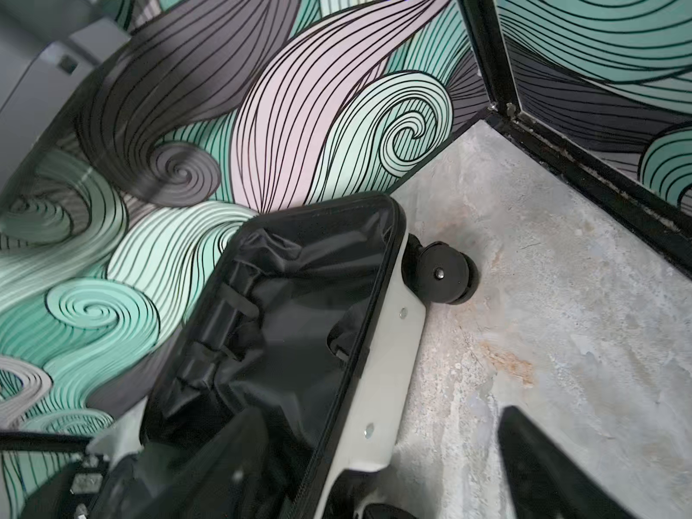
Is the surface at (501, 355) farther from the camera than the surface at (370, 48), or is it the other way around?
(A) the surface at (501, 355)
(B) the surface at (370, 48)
(B) the surface at (370, 48)
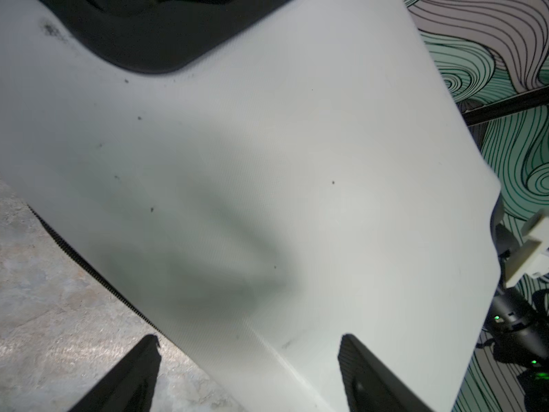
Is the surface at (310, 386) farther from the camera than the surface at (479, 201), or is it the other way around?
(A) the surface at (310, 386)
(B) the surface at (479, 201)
(B) the surface at (479, 201)
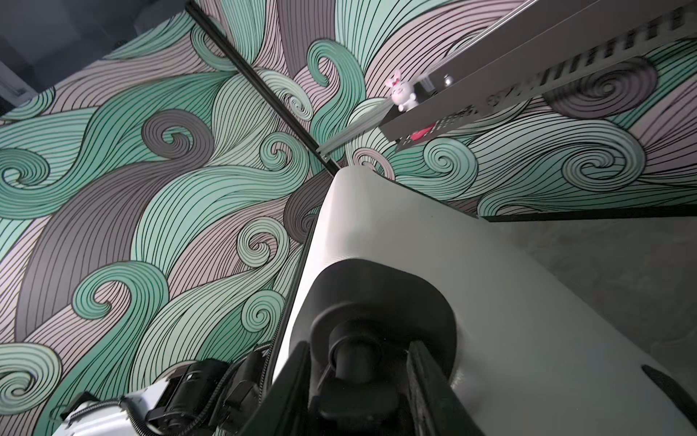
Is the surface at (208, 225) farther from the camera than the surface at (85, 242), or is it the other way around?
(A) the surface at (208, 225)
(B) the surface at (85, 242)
(A) the surface at (208, 225)
